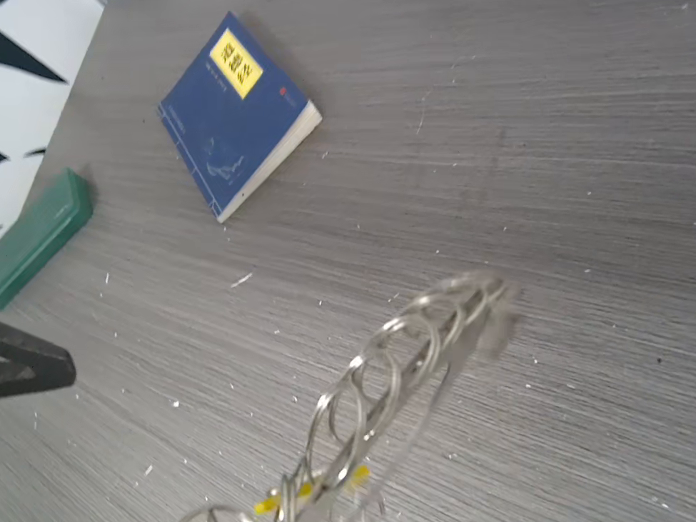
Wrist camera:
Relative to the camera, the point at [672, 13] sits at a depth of 33.6 cm.
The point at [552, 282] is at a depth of 30.8 cm.
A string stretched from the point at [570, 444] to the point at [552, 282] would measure 8.8 cm.
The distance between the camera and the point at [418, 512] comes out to 29.2 cm.
